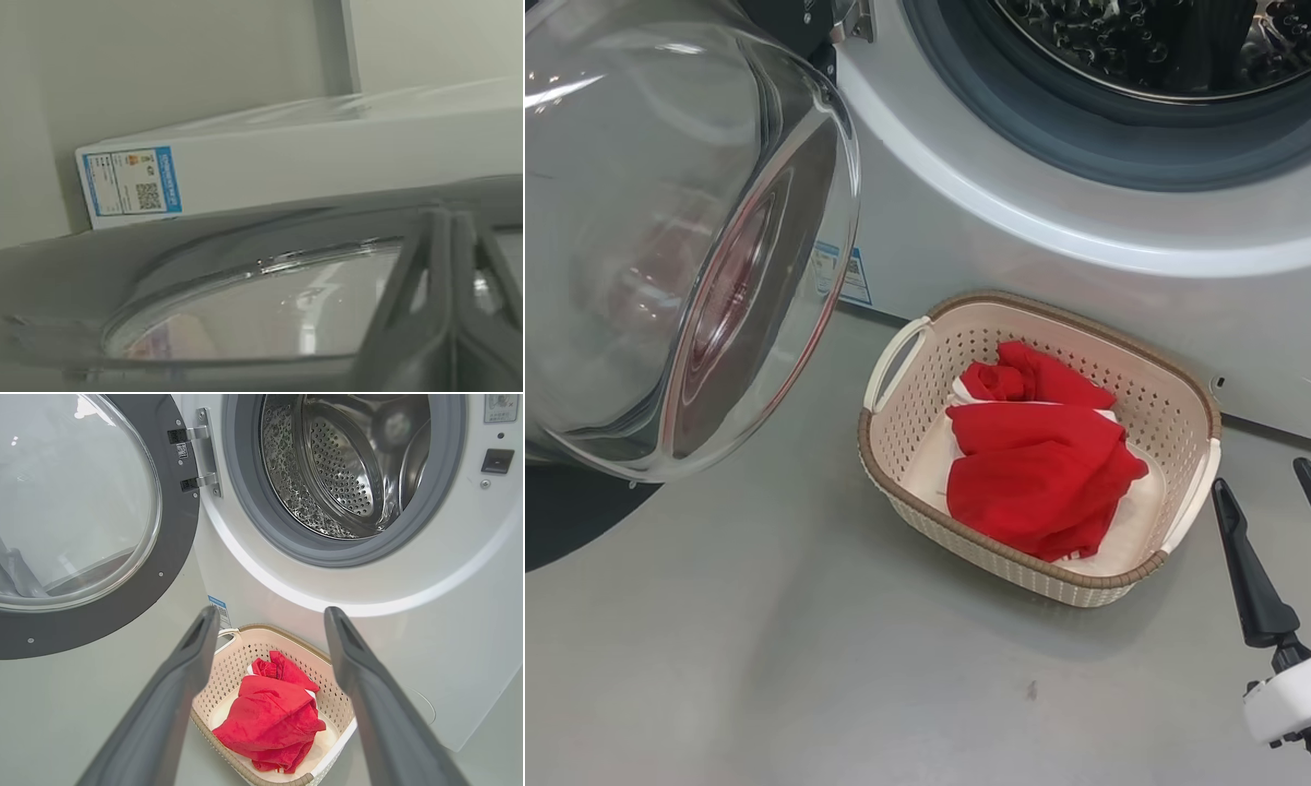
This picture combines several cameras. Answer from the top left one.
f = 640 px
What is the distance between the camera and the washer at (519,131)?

42.2 centimeters

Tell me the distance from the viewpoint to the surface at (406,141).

46.5 centimeters

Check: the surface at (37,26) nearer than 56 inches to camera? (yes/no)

Yes

